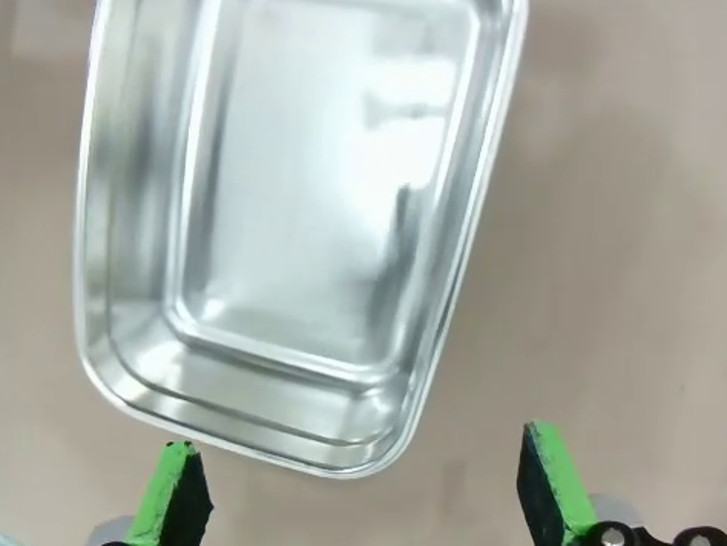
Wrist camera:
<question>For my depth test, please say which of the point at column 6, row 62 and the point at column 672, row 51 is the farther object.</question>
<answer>The point at column 6, row 62, by depth.</answer>
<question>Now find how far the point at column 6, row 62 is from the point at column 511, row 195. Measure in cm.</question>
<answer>About 24.0 cm.</answer>
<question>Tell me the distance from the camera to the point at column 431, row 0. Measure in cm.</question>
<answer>Maybe 18.7 cm.</answer>
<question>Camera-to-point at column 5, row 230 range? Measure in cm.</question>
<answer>Approximately 24.7 cm.</answer>
